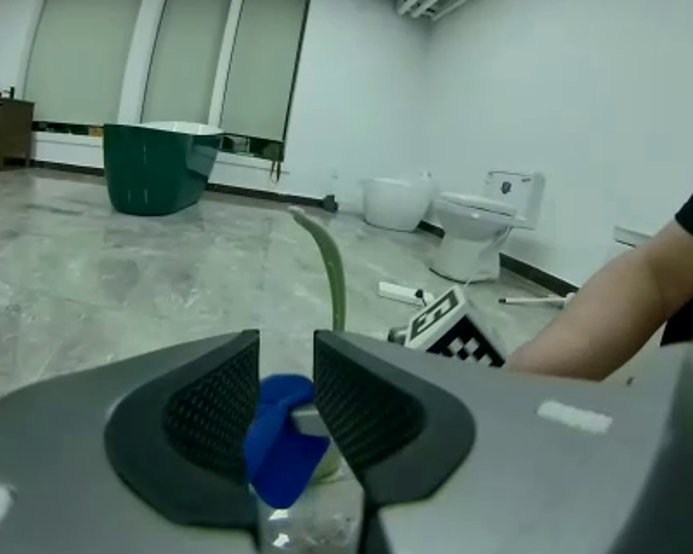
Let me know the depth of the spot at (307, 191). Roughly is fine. Around 106 in.
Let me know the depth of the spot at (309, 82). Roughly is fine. Around 87 in.
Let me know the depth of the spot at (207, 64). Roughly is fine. Around 73 in.
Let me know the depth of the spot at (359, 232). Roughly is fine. Around 80 in.
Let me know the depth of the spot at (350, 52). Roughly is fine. Around 87 in.
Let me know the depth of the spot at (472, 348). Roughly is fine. Around 8 in.
